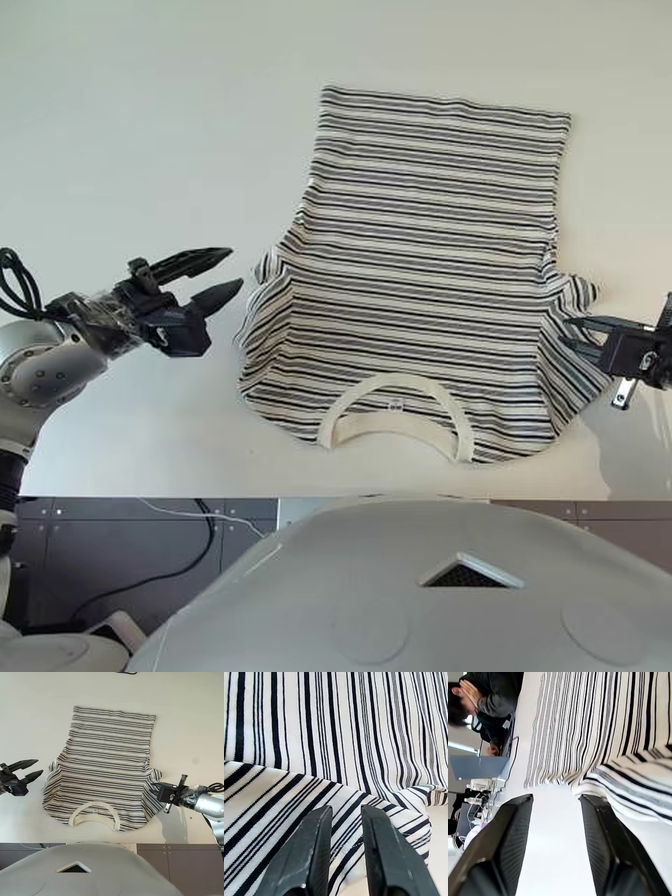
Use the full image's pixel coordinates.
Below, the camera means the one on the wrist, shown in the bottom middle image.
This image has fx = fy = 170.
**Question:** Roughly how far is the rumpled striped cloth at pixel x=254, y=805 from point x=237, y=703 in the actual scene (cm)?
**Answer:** About 6.1 cm

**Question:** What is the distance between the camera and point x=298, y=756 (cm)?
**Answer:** About 11.7 cm

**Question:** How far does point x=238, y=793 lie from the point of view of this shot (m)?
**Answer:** About 0.095 m

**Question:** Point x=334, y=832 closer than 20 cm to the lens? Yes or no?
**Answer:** Yes

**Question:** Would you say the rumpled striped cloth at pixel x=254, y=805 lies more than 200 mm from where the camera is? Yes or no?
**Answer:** No

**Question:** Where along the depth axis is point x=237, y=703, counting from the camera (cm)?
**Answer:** About 10.8 cm

